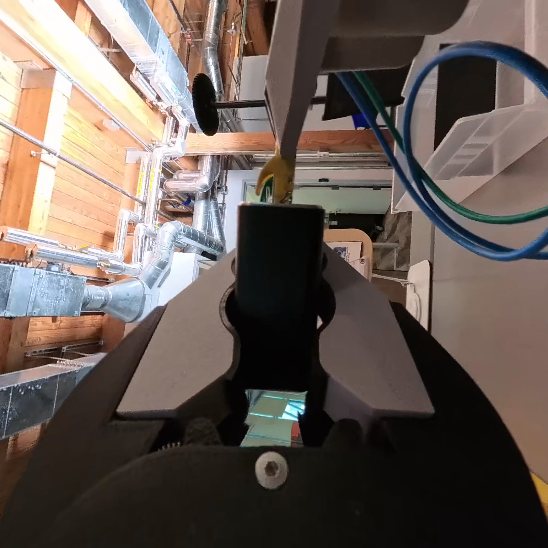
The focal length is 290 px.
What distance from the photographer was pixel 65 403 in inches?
2.63

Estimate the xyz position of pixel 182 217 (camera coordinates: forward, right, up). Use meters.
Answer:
(4.647, -1.471, 0.908)

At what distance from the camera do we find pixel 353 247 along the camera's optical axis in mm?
623

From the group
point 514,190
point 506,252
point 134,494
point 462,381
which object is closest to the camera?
point 134,494

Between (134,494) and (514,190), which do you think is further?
(514,190)

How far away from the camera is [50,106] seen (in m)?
2.288

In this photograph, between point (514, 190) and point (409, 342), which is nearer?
point (409, 342)

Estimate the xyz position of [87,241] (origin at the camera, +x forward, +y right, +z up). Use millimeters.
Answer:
(3072, -1970, 343)

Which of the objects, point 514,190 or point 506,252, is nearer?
point 506,252

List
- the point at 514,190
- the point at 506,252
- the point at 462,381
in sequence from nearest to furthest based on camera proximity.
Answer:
1. the point at 462,381
2. the point at 506,252
3. the point at 514,190

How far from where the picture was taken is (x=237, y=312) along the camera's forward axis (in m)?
0.095

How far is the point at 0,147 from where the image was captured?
2244mm

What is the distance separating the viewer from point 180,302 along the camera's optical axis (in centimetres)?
9.5

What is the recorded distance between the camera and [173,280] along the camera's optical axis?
3.229m

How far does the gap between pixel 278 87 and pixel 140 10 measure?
10.855ft

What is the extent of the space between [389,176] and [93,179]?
3.848m

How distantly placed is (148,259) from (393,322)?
3447 mm

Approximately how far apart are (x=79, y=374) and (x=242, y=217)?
270.2cm

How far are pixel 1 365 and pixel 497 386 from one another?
286.2cm

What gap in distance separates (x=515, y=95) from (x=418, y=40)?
0.340m

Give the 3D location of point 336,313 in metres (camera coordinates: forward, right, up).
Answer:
(0.089, 0.019, -0.012)

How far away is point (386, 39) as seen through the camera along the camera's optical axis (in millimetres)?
115

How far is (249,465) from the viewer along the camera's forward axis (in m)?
0.051
